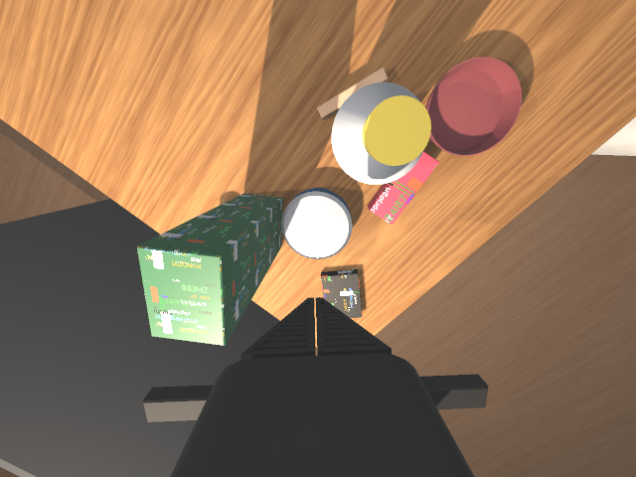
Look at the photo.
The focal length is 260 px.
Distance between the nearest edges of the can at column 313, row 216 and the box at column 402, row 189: 0.9 inches
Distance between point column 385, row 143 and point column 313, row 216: 7.2 inches
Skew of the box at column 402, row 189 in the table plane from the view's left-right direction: 59 deg
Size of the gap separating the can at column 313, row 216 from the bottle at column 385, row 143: 1.4 inches
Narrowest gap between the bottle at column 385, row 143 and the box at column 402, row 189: 0.7 inches
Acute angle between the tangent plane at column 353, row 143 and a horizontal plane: 64 deg
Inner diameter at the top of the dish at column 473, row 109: 3.4 inches
